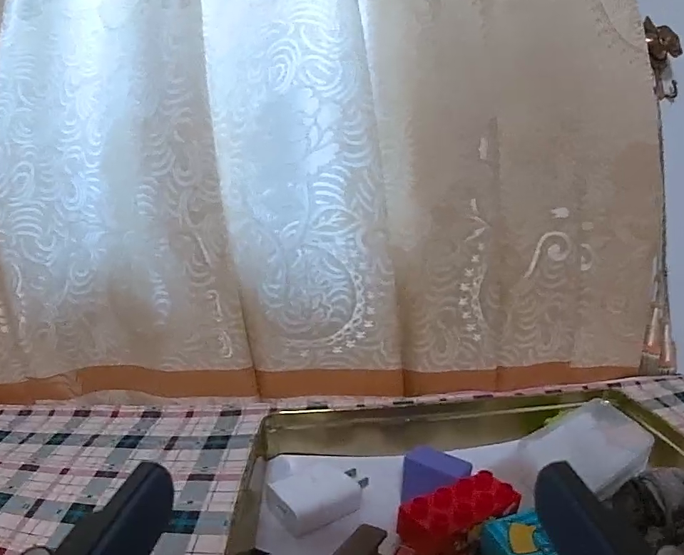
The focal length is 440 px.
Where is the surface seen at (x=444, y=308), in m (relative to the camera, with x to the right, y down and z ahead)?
(0.101, 0.029, 0.423)

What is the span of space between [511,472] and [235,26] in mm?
452

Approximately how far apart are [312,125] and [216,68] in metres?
0.12

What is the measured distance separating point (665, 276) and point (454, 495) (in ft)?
1.59

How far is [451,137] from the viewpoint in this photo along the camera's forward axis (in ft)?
1.28

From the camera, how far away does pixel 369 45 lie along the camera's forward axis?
0.38m

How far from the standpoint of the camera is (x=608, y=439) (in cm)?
22.8

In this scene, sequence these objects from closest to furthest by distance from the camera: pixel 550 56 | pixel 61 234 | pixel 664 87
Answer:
1. pixel 550 56
2. pixel 61 234
3. pixel 664 87

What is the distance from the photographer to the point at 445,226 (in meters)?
0.41

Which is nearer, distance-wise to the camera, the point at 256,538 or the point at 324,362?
the point at 256,538

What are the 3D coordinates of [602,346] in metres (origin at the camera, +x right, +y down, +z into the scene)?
(0.300, 0.071, 0.434)

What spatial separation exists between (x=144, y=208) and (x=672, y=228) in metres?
0.64

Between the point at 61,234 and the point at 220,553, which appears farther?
the point at 61,234

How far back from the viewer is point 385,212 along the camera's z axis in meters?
0.40

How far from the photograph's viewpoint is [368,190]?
388mm

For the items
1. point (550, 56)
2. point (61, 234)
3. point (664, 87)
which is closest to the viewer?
point (550, 56)

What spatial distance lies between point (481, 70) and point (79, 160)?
0.42 meters

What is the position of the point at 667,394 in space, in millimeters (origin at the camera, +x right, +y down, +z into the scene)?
(376, 120, 387)

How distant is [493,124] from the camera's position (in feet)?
1.25

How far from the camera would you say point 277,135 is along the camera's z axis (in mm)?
381

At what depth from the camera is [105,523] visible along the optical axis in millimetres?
68

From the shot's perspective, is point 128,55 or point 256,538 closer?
point 256,538

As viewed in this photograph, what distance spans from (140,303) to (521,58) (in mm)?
453
